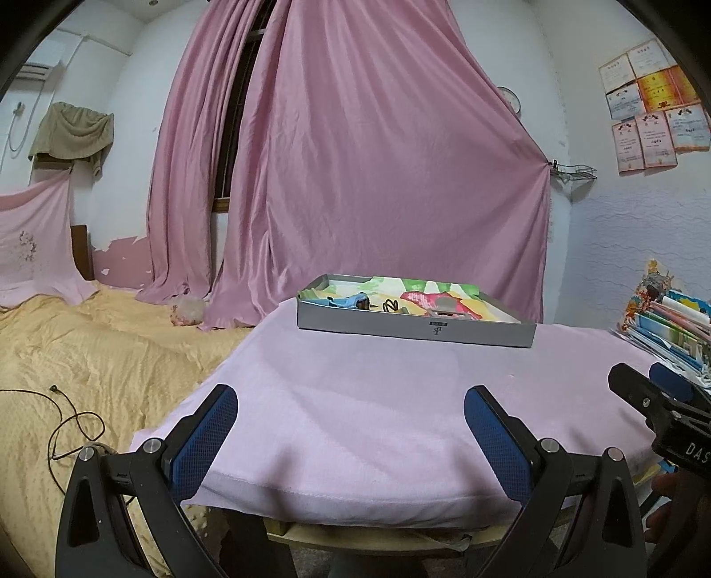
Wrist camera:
Locate a pink-covered table and estimate the distance from the camera (mm). -> (356, 400), 209 mm
I want the one farther from the camera, the spot at pixel (274, 209) or the shallow grey box at (413, 330). -> spot at pixel (274, 209)
